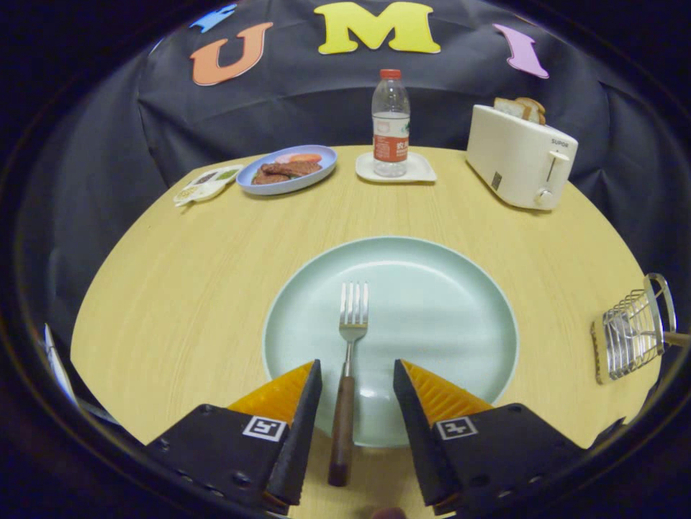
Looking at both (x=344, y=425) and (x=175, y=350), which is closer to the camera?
(x=344, y=425)

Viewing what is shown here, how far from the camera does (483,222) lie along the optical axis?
0.917 feet

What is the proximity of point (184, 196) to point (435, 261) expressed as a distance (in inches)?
20.32

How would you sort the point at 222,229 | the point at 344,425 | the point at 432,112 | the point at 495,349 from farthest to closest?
the point at 432,112 > the point at 222,229 > the point at 495,349 > the point at 344,425

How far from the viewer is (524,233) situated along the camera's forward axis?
0.255 m

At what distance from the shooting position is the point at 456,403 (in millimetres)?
78

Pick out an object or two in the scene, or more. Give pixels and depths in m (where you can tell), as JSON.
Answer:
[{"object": "white toaster", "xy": [519, 156], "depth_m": 0.225}, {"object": "pale green plate", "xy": [454, 318], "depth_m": 0.177}, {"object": "wire cutlery holder", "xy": [630, 331]}, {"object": "small sauce dish", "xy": [204, 184], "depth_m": 0.432}, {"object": "water bottle", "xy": [389, 123]}, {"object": "fork", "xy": [349, 360], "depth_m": 0.153}]

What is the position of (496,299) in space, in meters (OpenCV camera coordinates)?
(0.130, 0.040, 0.168)

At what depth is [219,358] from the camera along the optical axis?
170 mm

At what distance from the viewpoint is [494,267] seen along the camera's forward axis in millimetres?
219

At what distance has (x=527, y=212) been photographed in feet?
0.955

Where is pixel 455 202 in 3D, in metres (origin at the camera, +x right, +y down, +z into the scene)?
(0.167, -0.102, 0.319)

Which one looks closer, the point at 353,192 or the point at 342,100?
the point at 353,192

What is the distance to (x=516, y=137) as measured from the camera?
0.690 feet

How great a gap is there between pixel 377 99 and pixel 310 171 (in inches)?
7.19

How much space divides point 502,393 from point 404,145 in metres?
0.395

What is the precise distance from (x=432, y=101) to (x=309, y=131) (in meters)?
0.370

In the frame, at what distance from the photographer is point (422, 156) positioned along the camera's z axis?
1.392 ft
